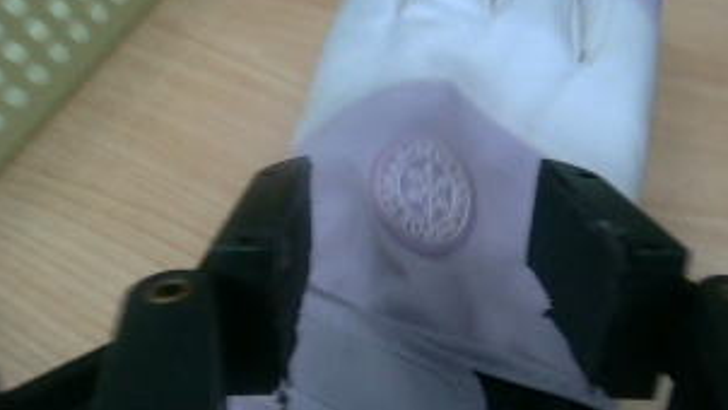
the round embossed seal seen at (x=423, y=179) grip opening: 2.0 cm.
